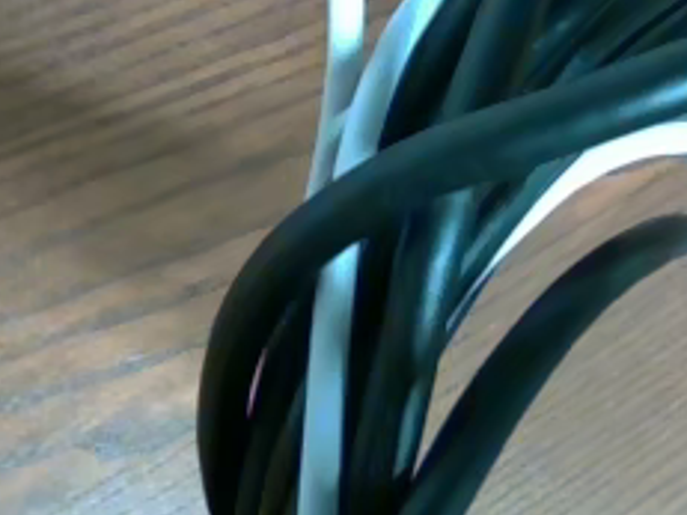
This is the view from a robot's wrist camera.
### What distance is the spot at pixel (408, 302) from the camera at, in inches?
roughly 3.3 inches

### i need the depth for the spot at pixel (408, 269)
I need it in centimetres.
roughly 8.5 centimetres

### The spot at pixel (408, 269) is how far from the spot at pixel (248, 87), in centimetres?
roughly 20.9 centimetres

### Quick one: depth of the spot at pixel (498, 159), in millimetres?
roughly 79 millimetres

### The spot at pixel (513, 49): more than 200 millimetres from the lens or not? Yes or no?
no

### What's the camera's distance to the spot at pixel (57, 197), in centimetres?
roughly 26.3 centimetres

